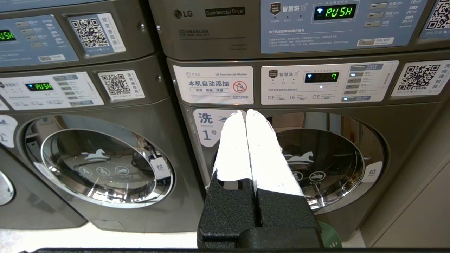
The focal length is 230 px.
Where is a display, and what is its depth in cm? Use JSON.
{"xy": [332, 11], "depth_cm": 40.0}
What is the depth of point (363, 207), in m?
0.856
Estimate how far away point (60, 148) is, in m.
0.796
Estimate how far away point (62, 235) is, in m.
1.259
